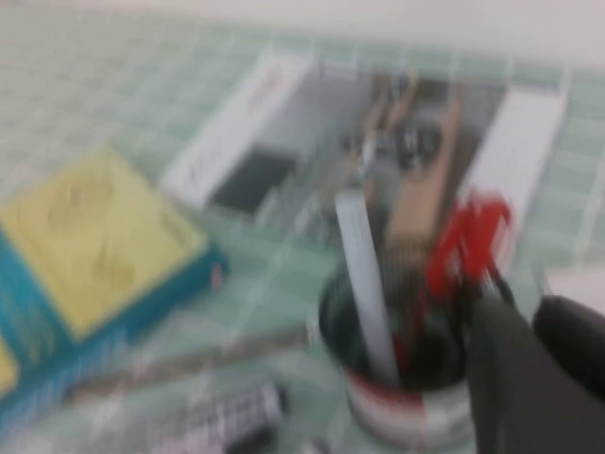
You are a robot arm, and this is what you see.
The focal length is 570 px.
Estimate the camera's range to the point at (x=468, y=241). Use millimetres. Use a full sentence.

In camera coordinates, the point at (x=468, y=241) has a depth of 280 mm.

Is the point at (x=441, y=279) at a shallower depth than the point at (x=480, y=58)?

yep

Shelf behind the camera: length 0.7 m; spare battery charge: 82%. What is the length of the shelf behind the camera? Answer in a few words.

0.7 m

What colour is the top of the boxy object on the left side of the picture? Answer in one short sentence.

Its top is yellow.

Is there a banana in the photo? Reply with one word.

No

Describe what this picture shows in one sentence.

A blurry view of a light tabletop with a dark-rimmed cup holding a few upright items, a yellow and blue object to the left, and a flat printed item behind.

What's the camera's distance to the point at (x=376, y=413), in millimetres? Use a full sentence.

In this image, the depth of the point at (x=376, y=413) is roughly 301 mm.

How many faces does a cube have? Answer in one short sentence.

A cube has six faces.

Checking: how far is the point at (x=150, y=390) from my camera right now, in millimetres? Tell me briefly.

The scene depth at the point at (x=150, y=390) is 382 mm.

